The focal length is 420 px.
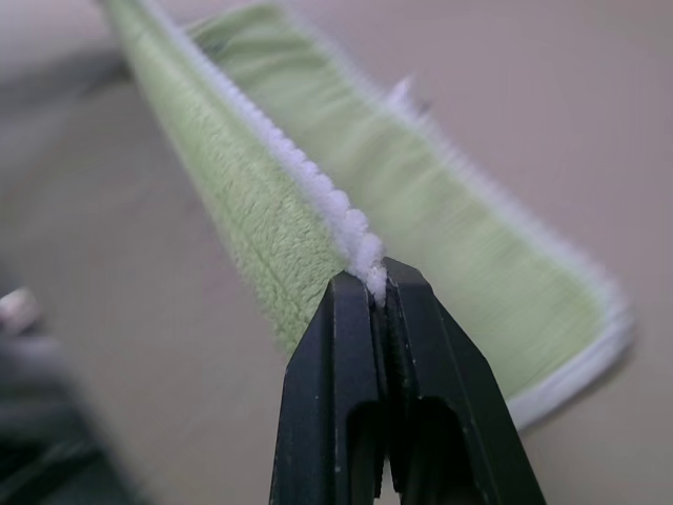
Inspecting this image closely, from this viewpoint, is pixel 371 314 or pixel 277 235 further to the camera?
pixel 277 235

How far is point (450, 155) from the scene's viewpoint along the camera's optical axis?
0.813 ft

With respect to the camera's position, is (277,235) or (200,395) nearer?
(277,235)

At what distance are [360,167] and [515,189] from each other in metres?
0.089

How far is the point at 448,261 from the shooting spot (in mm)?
208

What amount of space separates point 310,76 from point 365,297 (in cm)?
25.9

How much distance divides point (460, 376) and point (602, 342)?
0.501 feet

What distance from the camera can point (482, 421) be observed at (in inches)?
2.25

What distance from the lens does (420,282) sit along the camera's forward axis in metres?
0.078

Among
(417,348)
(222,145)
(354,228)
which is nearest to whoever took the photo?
(417,348)

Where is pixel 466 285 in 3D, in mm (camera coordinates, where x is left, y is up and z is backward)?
(-64, -16, -197)

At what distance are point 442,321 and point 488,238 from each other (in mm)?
157

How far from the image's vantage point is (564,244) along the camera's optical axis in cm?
21.1

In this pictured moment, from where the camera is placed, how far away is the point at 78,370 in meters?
0.196

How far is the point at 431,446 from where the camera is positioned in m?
0.061

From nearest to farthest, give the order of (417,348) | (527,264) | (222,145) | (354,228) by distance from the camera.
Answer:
1. (417,348)
2. (354,228)
3. (222,145)
4. (527,264)

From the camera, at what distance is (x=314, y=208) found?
11.1 cm

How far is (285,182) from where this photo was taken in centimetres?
12.1

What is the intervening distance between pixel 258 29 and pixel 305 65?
48 mm

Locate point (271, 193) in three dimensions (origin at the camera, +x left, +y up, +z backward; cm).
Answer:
(1.7, 1.7, -12.2)

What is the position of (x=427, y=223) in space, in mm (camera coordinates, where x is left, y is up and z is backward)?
(-51, 15, -221)

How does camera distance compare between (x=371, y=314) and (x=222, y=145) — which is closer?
(x=371, y=314)

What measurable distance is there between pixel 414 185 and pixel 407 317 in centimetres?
17.6
